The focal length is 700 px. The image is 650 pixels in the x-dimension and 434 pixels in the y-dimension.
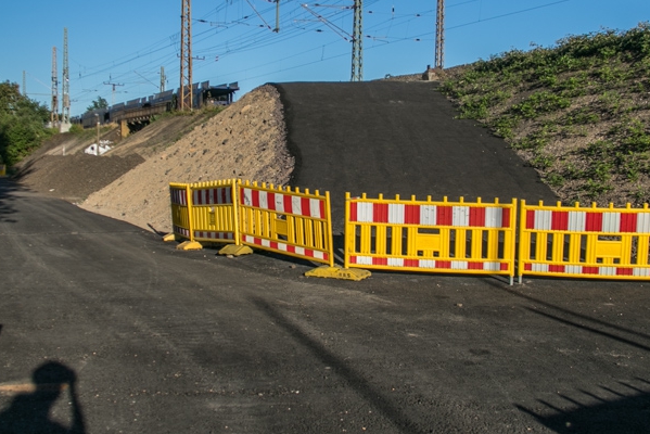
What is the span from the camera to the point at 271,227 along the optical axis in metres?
13.1

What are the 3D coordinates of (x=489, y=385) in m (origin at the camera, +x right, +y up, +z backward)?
(1.44, -1.47, -6.22)

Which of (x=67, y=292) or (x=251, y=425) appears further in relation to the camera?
(x=67, y=292)

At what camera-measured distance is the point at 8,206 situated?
28.4 m

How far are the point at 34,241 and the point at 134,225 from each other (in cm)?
499

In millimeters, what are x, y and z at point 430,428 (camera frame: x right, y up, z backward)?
(778, -1553, -5282)

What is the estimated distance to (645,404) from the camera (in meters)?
5.87

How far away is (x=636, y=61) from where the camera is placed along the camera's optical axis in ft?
73.7

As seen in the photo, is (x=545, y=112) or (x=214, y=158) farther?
(x=214, y=158)

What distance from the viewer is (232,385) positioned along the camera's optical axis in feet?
20.2

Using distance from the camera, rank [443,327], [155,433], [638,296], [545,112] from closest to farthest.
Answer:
1. [155,433]
2. [443,327]
3. [638,296]
4. [545,112]

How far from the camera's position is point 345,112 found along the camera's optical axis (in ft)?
86.6

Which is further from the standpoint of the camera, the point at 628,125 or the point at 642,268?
the point at 628,125

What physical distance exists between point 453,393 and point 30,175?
49.6 metres

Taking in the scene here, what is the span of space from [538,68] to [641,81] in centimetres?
588

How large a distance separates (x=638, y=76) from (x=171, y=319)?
1802 cm

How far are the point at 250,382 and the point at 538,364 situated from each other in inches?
110

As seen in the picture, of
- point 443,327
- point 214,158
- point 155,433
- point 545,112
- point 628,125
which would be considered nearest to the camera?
point 155,433

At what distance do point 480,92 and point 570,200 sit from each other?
37.5ft

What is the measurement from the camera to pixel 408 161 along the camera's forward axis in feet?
68.2

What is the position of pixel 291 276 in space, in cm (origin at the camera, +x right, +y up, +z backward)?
(-54, -94, -1139)

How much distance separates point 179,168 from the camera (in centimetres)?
2791

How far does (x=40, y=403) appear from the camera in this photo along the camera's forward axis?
5.73 m
